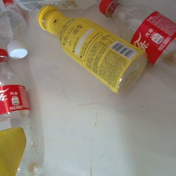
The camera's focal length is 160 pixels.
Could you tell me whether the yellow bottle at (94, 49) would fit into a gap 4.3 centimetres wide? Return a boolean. False
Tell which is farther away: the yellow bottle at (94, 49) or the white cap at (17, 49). The white cap.
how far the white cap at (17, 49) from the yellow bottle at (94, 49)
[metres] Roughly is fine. 0.16 metres.
